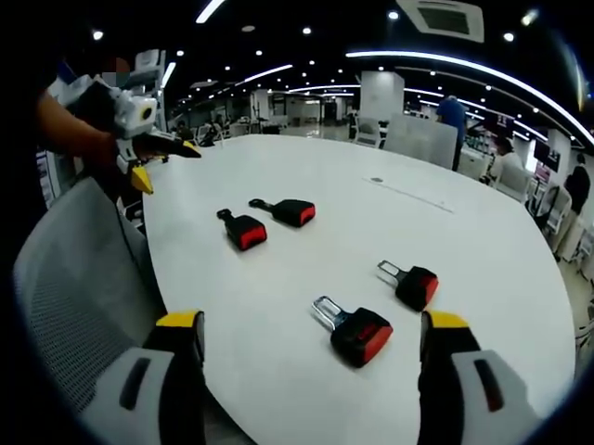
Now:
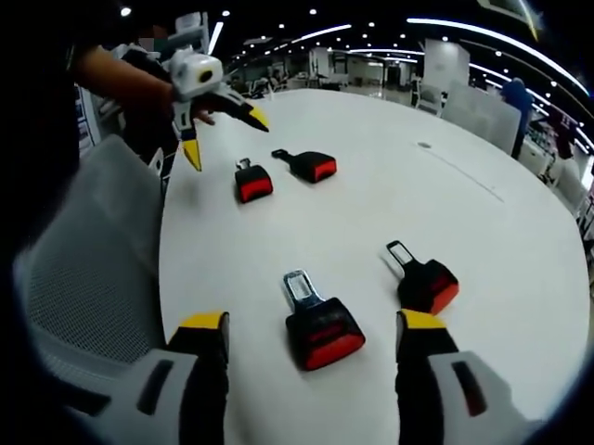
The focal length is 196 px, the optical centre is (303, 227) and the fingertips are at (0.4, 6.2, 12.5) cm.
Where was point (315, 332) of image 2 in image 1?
[360, 333]
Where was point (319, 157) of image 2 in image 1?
[299, 203]
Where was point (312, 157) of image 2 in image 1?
[292, 204]
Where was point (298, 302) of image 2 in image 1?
[333, 319]
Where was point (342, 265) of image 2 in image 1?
[349, 286]
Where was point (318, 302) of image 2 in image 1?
[348, 315]
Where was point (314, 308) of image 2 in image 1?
[349, 319]
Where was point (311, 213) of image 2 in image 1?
[307, 252]
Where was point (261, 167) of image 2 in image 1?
[250, 217]
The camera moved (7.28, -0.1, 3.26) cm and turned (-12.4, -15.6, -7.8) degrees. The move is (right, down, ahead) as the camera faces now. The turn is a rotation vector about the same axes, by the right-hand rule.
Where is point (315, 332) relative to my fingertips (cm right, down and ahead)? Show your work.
Match in image 1: (360, 333)
Lens distortion: large, but it mostly cancels out here
Corrected for the turn = (360, 333) rotated by (12.4, 15.6, 7.8) degrees = (402, 302)
Disparity in x = 402 - 315 = 87 px
Pixels from centre = 402 - 303 = 99 px
Depth = (focal length * move right - pixels from centre * move ahead) / disparity = (196 * 7.28 - 99 * 3.26) / 87 = (1426.88 - 322.74) / 87 = 1104.14 / 87 = 12.7 cm
Right of the camera ≈ 0.9 cm
Down from the camera ≈ 7.5 cm
From the fingertips = (right, down, depth) - fingertips = (0.9, 7.5, 12.7) - (0.4, 6.2, 12.5) = (0.5, 1.3, 0.2) cm
If I closed now, would that point be between the fingertips? maybe
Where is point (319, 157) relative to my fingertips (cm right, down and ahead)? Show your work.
Match in image 1: (299, 203)
Lens distortion: small
Corrected for the turn = (299, 203) rotated by (12.4, 15.6, 7.8) degrees = (362, 160)
Disparity in x = 362 - 319 = 43 px
Pixels from centre = 362 - 303 = 59 px
Depth = (focal length * move right - pixels from centre * move ahead) / disparity = (196 * 7.28 - 59 * 3.26) / 43 = (1426.88 - 192.34) / 43 = 1234.54 / 43 = 28.7 cm
Right of the camera ≈ 2.5 cm
Down from the camera ≈ -10.9 cm
From the fingertips = (right, down, depth) - fingertips = (2.5, -10.9, 28.7) - (0.4, 6.2, 12.5) = (2.1, -17.1, 16.2) cm
If I closed now, would that point be between the fingertips? no
